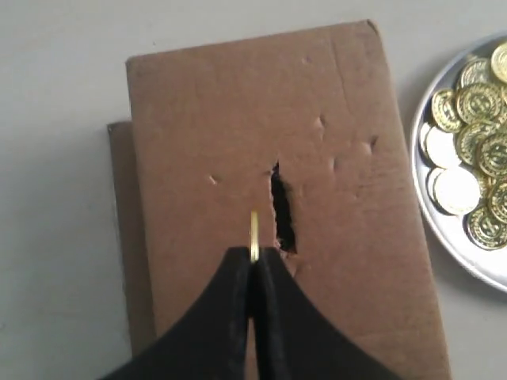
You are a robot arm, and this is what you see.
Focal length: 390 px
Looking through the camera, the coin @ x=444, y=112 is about 29.3 cm away.
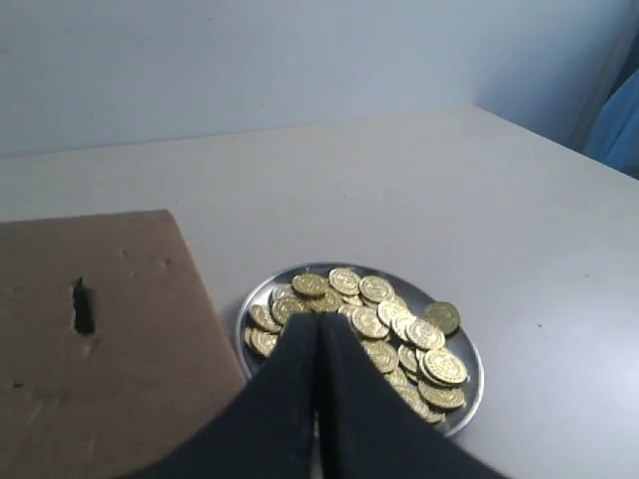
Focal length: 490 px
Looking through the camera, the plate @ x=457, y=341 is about 43.5 cm away.
